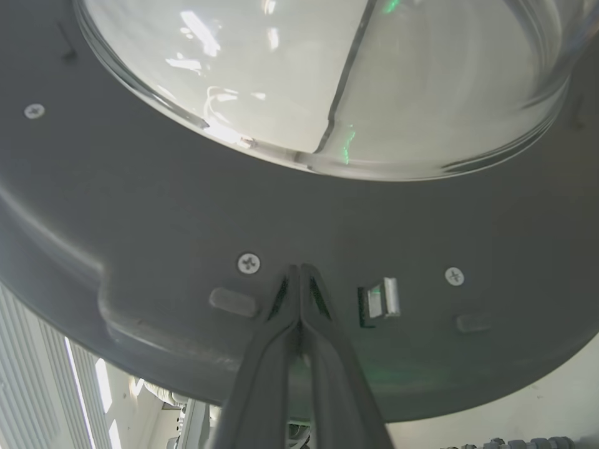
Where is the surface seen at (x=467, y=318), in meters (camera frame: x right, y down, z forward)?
(0.062, 0.035, 0.116)

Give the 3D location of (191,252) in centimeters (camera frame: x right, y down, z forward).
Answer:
(-3.9, 1.0, 11.0)

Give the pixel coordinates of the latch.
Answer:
(380, 301)

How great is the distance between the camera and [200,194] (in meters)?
0.120

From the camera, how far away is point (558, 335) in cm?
12.3

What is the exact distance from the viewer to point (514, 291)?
0.409ft

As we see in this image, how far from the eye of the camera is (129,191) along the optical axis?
0.115 metres

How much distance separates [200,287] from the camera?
105mm

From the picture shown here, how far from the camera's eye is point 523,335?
0.390 ft

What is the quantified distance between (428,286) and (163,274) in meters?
0.098

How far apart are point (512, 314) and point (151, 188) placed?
14.7cm

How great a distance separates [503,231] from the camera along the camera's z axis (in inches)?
5.44

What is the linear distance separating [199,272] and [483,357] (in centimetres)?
10.6

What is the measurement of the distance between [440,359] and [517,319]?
3.7cm

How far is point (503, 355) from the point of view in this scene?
0.377 feet
